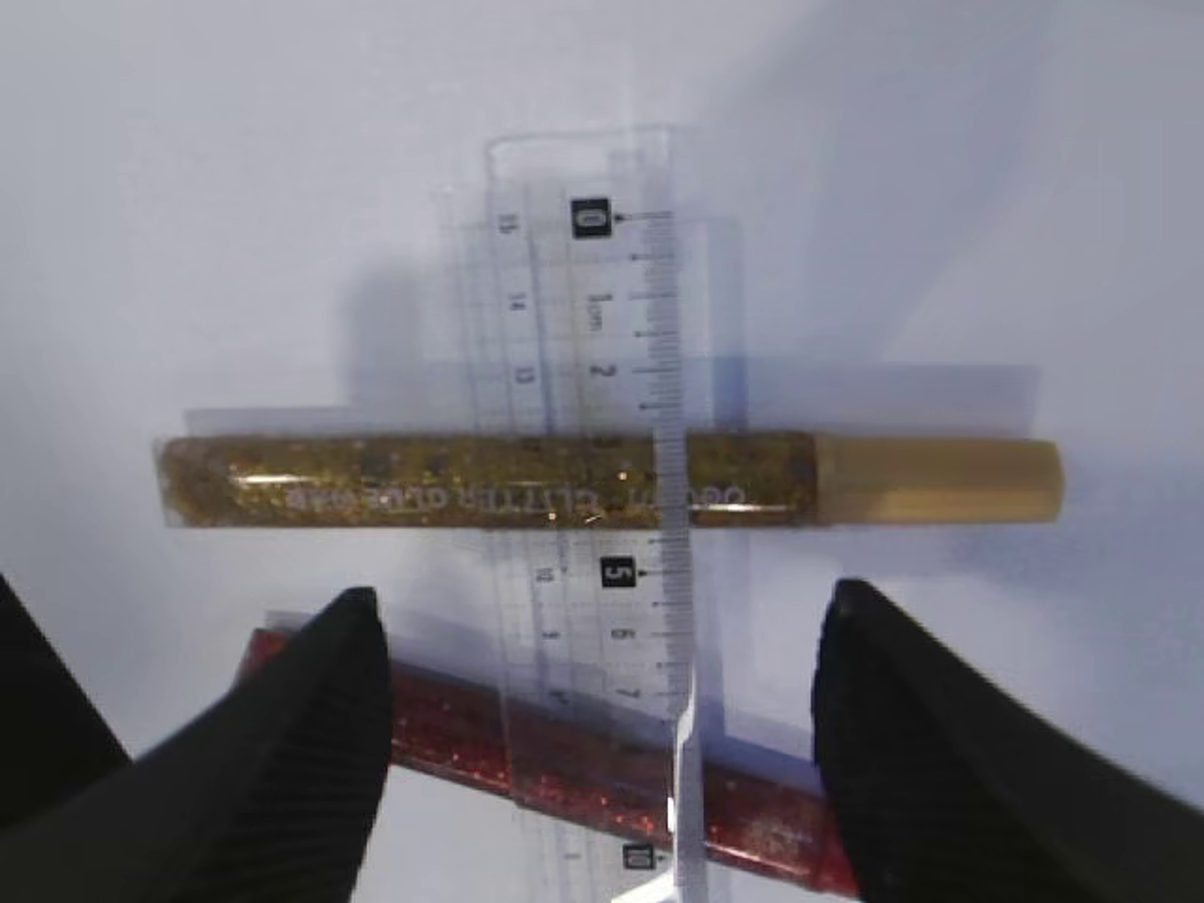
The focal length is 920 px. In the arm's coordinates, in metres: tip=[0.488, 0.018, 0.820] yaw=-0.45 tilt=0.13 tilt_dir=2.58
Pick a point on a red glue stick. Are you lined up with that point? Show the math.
Red glue stick: pixel (567, 762)
Where the gripper would land: (606, 556)
Error right in the image ≈ -0.005 m
Error up in the image ≈ -0.037 m
Image right, in the arm's axes = (cos(yaw), sin(yaw)) = (cos(-0.45), sin(-0.45)) = (0.900, -0.435)
Image up, in the arm's axes = (-sin(yaw), cos(yaw)) = (0.435, 0.900)
Move = error right × image right + error up × image up = -0.005 × (0.900, -0.435) + (-0.037) × (0.435, 0.900) = (-0.021, -0.031) m
Target = tip + move = (0.488, 0.018) + (-0.021, -0.031) = (0.467, -0.013) m
Length of the move = √((-0.021)² + (-0.031)²) = 0.037 m
Lined up (within 0.02 m)? 0.037 ≥ 0.02, so no
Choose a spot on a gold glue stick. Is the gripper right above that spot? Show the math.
Gold glue stick: pixel (567, 480)
Where the gripper would land: (606, 556)
Error right in the image ≈ -0.006 m
Error up in the image ≈ 0.010 m
Image right, in the arm's axes = (cos(yaw), sin(yaw)) = (cos(-0.45), sin(-0.45)) = (0.900, -0.435)
Image up, in the arm's axes = (-sin(yaw), cos(yaw)) = (0.435, 0.900)
Move = error right × image right + error up × image up = -0.006 × (0.900, -0.435) + 0.010 × (0.435, 0.900) = (-0.001, 0.012) m
Target = tip + move = (0.488, 0.018) + (-0.001, 0.012) = (0.487, 0.030) m
Length of the move = √((-0.001)² + 0.012²) = 0.012 m
Lined up (within 0.02 m)? 0.012 < 0.02, so yes
